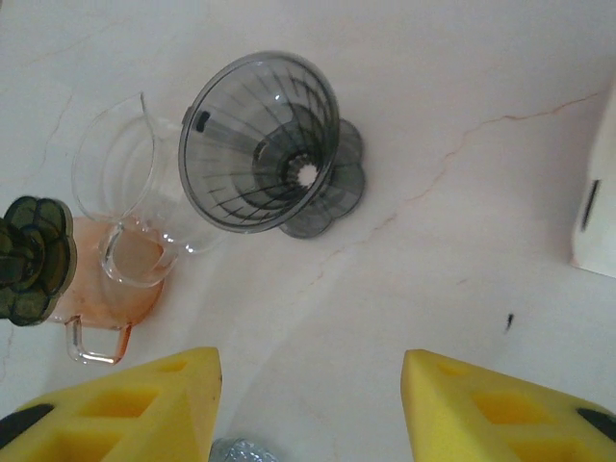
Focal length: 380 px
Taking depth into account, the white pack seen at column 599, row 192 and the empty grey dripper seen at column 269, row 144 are 8 inches apart.
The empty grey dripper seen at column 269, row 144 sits 10 inches from the camera.
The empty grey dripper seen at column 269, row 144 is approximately 5 inches in width.
